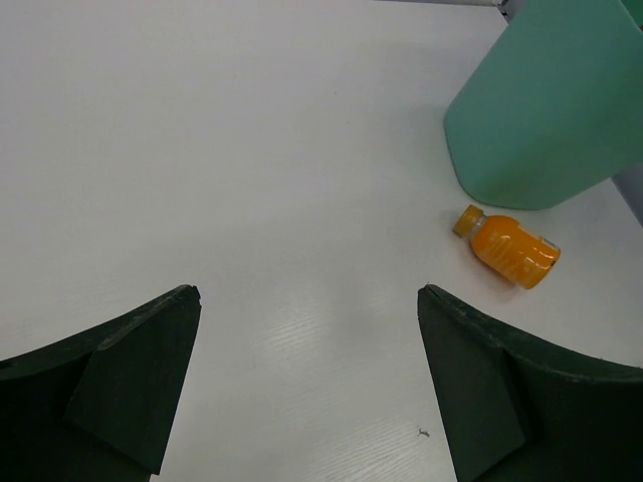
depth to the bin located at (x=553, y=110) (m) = 0.40
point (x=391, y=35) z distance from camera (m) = 0.64
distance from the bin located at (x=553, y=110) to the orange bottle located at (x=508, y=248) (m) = 0.15
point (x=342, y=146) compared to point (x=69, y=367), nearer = point (x=69, y=367)
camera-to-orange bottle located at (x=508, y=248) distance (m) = 0.46
